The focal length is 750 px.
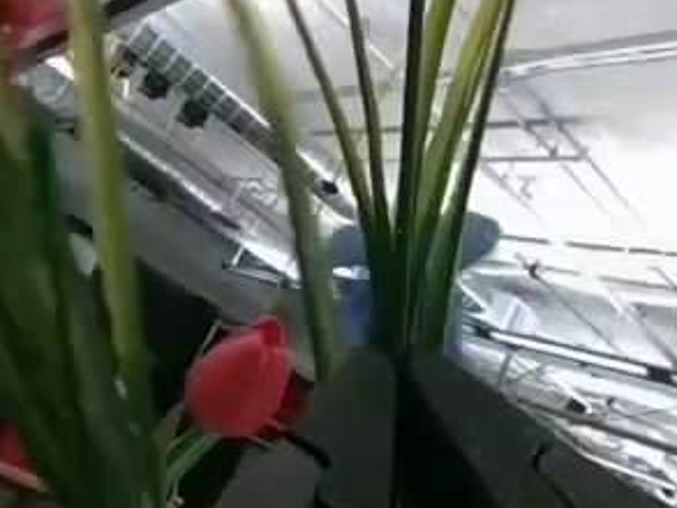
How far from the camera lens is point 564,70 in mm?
3043

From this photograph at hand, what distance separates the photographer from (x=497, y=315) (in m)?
4.775

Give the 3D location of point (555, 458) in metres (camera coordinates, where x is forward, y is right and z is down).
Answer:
(0.070, 0.020, 0.019)

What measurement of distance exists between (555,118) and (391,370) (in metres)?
3.471

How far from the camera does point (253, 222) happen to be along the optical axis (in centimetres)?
498.1

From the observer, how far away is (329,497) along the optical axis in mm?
62

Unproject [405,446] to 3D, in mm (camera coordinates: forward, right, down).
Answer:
(91, 8, 23)

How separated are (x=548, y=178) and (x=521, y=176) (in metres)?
0.169

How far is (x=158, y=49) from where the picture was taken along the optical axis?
13.996ft

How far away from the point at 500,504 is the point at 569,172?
3806 mm

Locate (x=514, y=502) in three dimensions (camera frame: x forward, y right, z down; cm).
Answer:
(6.3, 1.5, 2.1)

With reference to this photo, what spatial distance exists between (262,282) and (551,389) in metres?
1.998

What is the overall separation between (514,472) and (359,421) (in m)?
0.017

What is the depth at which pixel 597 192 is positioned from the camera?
3715 millimetres

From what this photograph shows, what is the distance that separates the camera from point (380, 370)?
9.4 cm

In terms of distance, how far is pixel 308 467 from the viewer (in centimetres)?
6.8

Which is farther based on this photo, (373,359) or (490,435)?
(373,359)

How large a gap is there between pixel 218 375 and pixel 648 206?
372.4 centimetres

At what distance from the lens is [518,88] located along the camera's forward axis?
332.9cm
